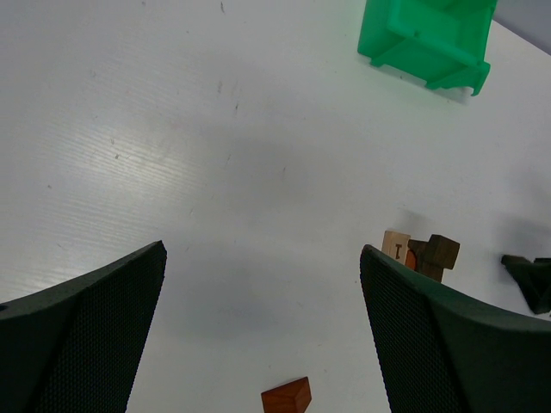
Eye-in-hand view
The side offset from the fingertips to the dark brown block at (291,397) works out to 0.025 m right.
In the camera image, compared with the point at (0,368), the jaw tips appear higher.
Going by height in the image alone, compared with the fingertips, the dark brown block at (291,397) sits lower.
